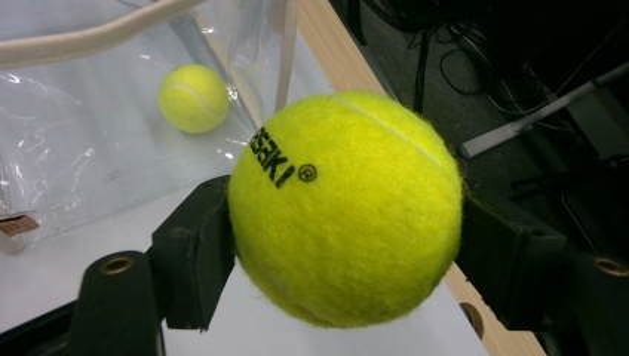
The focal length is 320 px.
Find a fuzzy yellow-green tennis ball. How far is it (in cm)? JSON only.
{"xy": [346, 189], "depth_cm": 6.9}
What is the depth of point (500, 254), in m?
0.074
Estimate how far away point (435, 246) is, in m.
0.071
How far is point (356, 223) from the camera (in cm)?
6.8
